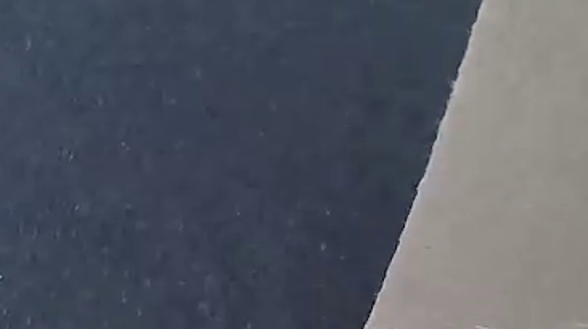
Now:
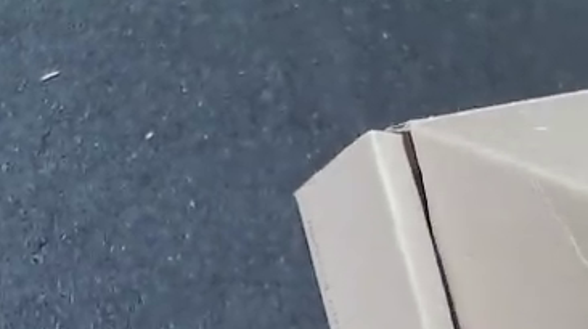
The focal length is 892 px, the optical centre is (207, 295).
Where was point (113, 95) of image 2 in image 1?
[55, 301]
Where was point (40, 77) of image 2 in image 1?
out of view
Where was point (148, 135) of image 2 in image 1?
out of view
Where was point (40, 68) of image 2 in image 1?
out of view
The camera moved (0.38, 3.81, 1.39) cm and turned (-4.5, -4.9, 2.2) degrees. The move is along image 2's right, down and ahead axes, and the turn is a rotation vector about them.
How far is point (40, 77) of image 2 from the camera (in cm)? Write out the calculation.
Match in image 1: out of view, so can't triangulate
Depth by eye: about 23.7 cm
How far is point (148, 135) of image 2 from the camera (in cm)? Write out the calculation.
Match in image 1: out of view, so can't triangulate
Depth by eye: about 23.9 cm
